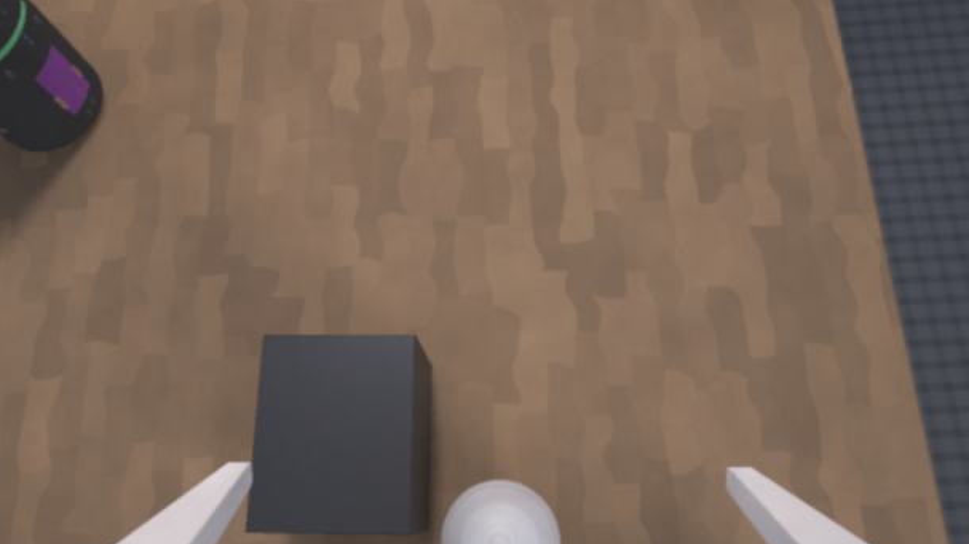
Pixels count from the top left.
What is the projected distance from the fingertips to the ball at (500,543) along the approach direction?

Around 79 mm forward.

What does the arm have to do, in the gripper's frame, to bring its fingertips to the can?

186 mm left, 106 mm up and 157 mm forward in the hand's frame.

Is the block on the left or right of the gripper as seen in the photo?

Confirmed: left.

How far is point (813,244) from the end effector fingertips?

Something like 220 mm.

